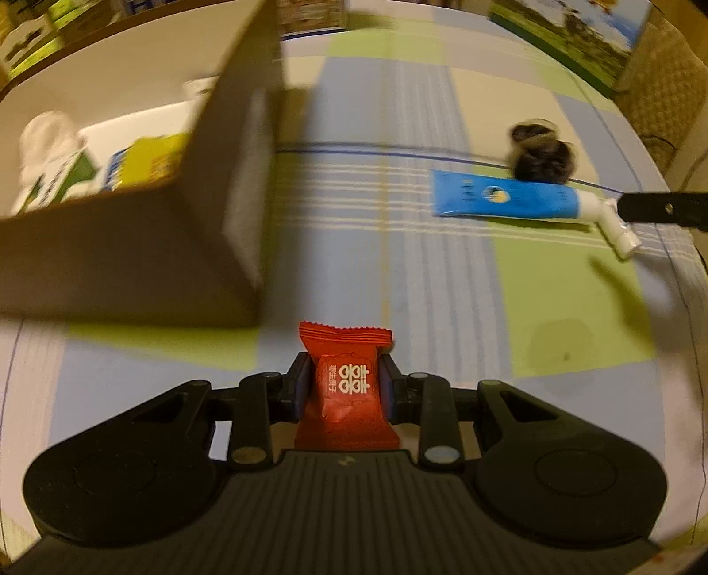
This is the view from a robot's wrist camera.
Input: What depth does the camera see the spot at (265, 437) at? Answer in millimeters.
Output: 67
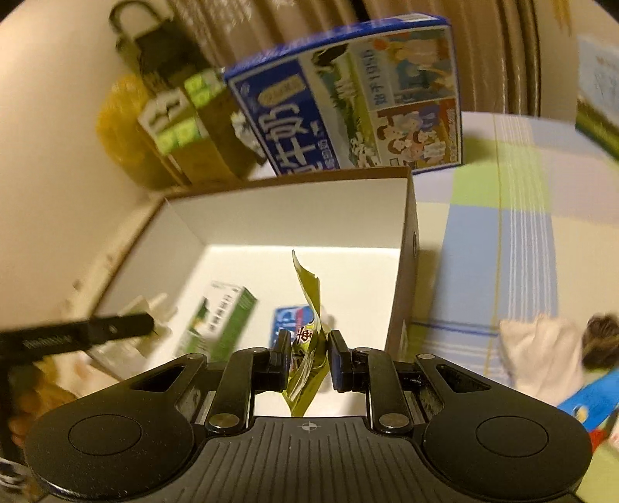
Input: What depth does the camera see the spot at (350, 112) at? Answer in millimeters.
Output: 324
